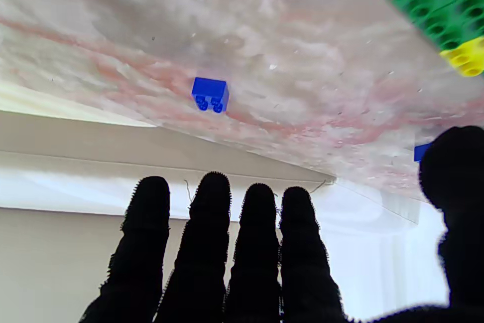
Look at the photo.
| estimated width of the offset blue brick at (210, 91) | 3.7 centimetres |
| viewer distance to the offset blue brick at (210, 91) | 27.0 centimetres |
